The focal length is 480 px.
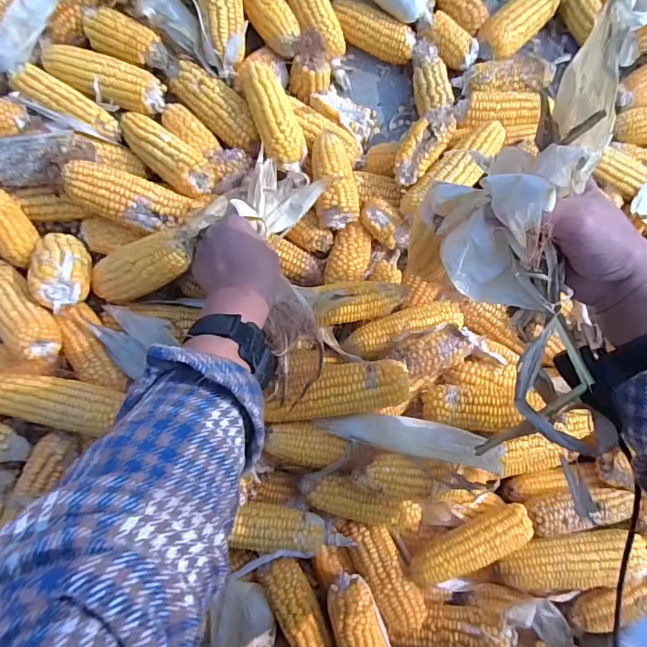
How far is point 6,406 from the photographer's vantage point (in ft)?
1.621

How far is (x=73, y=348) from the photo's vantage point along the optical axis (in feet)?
1.762

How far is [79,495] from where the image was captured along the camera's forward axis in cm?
27.2

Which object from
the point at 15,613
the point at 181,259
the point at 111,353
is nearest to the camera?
the point at 15,613

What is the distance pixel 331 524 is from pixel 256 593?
100mm

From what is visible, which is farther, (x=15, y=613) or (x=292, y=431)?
(x=292, y=431)

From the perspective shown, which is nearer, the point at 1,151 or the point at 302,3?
the point at 1,151

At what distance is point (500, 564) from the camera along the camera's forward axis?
1.644 ft

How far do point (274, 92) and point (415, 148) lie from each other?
0.563 feet

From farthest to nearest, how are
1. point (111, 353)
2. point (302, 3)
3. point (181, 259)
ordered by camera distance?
point (302, 3) > point (111, 353) > point (181, 259)

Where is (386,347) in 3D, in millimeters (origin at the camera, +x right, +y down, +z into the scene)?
(72, 28, 520)

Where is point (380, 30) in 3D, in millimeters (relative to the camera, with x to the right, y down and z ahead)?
(77, -375, 621)

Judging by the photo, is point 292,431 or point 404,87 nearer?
point 292,431

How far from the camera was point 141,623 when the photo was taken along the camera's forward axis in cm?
21.1

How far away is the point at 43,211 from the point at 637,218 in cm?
72.2

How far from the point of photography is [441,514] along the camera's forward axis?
513 millimetres

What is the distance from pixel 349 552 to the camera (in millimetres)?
529

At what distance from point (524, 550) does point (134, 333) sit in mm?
483

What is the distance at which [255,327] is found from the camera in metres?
0.415

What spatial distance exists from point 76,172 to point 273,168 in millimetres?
197

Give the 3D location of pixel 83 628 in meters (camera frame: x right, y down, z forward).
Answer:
(-0.099, 0.129, 0.208)

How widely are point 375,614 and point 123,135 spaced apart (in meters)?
0.601

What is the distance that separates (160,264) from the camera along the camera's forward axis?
492 millimetres
